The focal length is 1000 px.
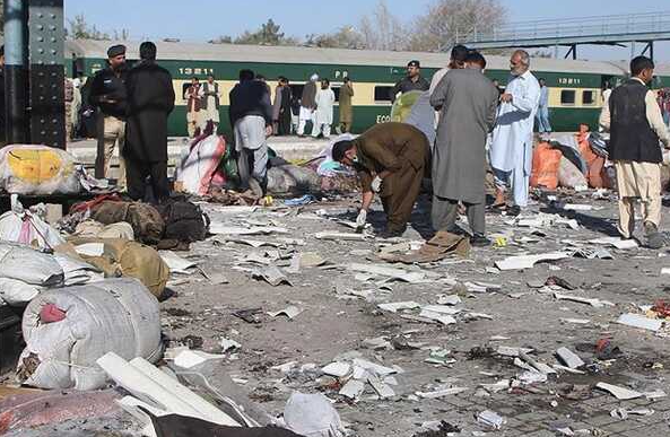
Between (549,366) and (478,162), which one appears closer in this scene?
(549,366)

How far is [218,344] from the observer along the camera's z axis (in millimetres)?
6428

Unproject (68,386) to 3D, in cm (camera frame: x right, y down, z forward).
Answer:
(-135, 85, 506)

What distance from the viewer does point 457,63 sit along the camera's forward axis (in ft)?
34.8

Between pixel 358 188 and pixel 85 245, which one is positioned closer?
pixel 85 245

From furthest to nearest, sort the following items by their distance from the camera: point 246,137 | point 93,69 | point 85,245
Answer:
point 93,69, point 246,137, point 85,245

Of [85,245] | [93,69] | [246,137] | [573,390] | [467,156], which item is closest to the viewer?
[573,390]

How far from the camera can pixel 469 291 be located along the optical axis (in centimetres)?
819

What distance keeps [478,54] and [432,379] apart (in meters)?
5.79

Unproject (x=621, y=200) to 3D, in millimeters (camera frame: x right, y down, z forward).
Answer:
(3080, -195, 10892)

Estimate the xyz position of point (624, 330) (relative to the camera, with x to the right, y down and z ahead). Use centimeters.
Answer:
(202, 78, 709)

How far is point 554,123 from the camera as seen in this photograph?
122ft

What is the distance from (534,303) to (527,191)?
16.9 feet

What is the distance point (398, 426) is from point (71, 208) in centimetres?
540

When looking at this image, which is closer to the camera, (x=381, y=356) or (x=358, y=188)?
(x=381, y=356)

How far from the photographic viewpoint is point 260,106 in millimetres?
13754

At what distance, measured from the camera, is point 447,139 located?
32.9ft

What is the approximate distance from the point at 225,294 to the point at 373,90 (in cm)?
2519

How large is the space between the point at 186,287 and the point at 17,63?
2.95 meters

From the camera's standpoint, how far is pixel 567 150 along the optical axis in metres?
16.6

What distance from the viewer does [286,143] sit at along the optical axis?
24774mm

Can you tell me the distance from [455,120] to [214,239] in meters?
2.72

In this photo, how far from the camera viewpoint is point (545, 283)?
28.1 feet
